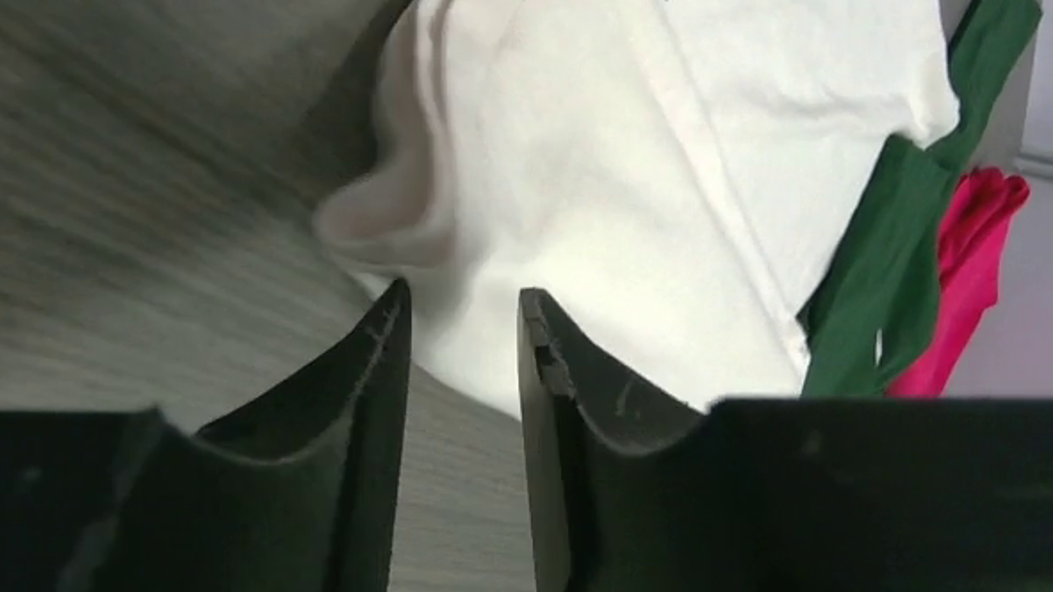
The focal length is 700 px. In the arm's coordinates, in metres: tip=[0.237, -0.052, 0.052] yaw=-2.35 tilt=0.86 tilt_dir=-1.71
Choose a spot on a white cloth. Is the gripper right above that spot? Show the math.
White cloth: at (651, 74)
Going straight down, the gripper lands at: (401, 261)
Offset right in the picture ~ 0.110 m
Offset up in the picture ~ 0.026 m
Picture right, in the arm's axes = (cos(yaw), sin(yaw)) = (cos(-2.35), sin(-2.35)) = (-0.703, -0.711)
Picture up, in the arm's axes = (-sin(yaw), cos(yaw)) = (0.711, -0.703)
Move = offset right * picture right + offset up * picture up = 0.110 * (-0.703, -0.711) + 0.026 * (0.711, -0.703) = (-0.059, -0.096) m
Goal = tip + move = (0.237, -0.052) + (-0.059, -0.096) = (0.178, -0.148) m
Distance to move = sqrt((-0.059)**2 + (-0.096)**2) = 0.113 m
Lined up (within 0.02 m)? 0.113 >= 0.02, so no
